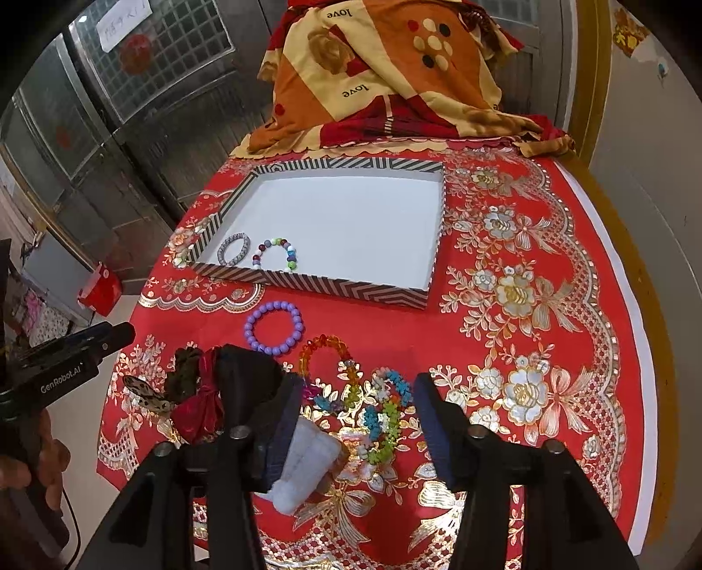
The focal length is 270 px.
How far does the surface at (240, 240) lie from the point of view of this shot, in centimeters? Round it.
~37 cm
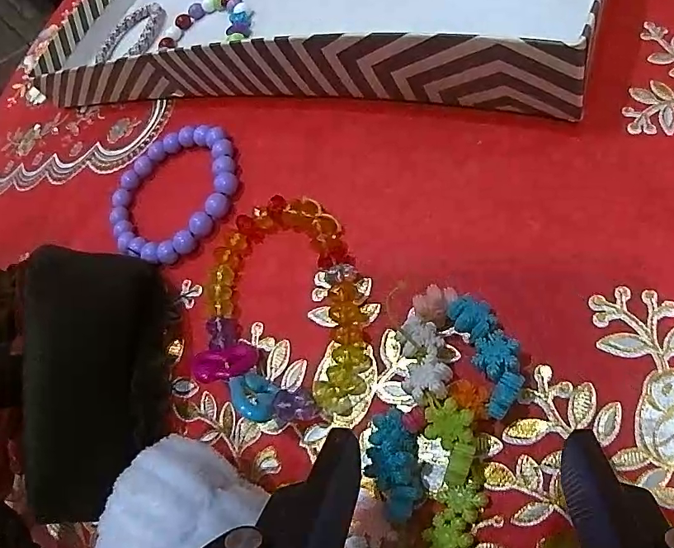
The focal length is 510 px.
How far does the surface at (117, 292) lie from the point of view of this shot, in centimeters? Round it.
~16 cm
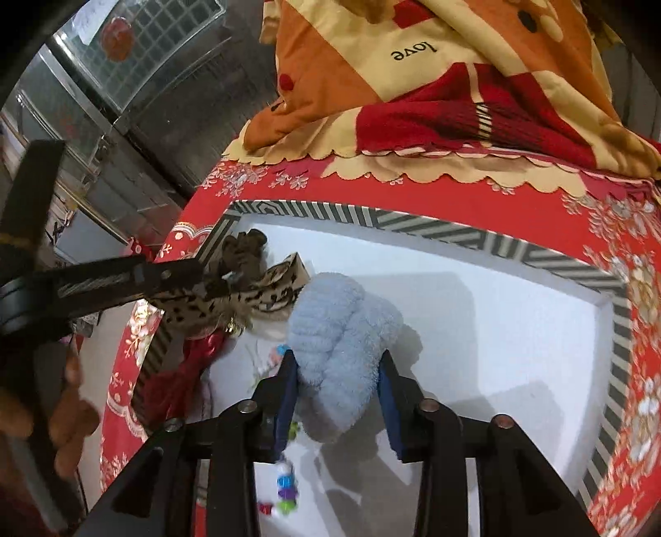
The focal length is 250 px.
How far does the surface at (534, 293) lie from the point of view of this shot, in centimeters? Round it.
~13 cm
